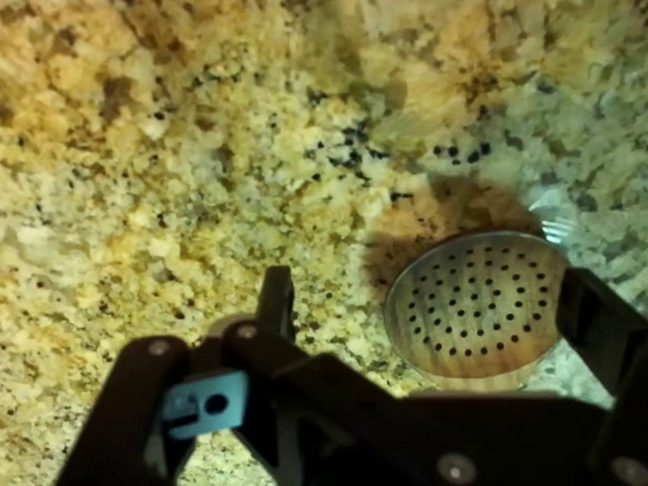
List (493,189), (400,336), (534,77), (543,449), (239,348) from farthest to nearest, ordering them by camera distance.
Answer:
1. (400,336)
2. (493,189)
3. (534,77)
4. (239,348)
5. (543,449)

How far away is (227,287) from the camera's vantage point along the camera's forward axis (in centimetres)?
23.0

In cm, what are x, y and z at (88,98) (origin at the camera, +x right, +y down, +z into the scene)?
(-9.1, -5.6, 19.4)

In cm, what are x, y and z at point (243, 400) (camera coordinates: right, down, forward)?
(-1.8, 3.5, 11.1)

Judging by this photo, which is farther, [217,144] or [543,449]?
[217,144]

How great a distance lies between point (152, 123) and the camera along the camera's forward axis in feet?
0.65

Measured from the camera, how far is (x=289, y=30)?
179mm

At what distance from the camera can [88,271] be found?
22.9 centimetres

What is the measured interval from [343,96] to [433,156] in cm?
4.3

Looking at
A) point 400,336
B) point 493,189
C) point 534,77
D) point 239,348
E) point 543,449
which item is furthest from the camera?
point 400,336

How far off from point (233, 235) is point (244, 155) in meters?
0.04

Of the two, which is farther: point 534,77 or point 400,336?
point 400,336

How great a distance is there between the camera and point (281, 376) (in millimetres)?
95

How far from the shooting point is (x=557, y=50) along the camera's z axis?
177 millimetres

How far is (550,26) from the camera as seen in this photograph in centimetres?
17.3

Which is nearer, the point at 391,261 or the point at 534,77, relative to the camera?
the point at 534,77

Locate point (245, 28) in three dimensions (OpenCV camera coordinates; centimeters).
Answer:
(-2.8, -7.7, 17.9)

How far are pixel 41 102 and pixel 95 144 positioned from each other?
0.079 feet

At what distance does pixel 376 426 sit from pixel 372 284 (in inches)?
5.78

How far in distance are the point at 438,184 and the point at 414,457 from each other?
5.70 inches

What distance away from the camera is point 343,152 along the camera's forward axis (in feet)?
0.65

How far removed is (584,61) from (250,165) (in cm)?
13.1

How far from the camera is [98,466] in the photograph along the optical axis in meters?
0.08
